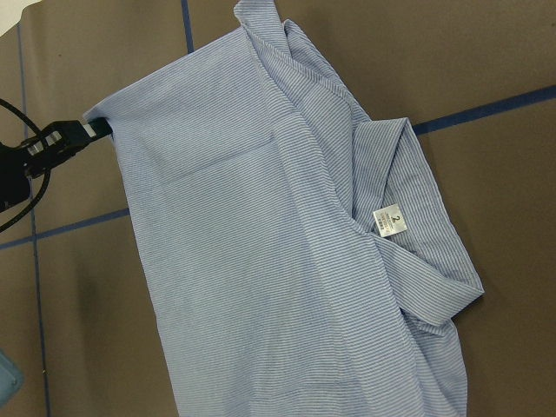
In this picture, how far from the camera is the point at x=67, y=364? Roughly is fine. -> 624 millimeters
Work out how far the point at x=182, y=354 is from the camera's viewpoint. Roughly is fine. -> 475 millimeters
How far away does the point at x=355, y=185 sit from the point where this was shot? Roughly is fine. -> 369 millimeters
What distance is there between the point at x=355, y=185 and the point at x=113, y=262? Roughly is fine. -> 381 millimeters
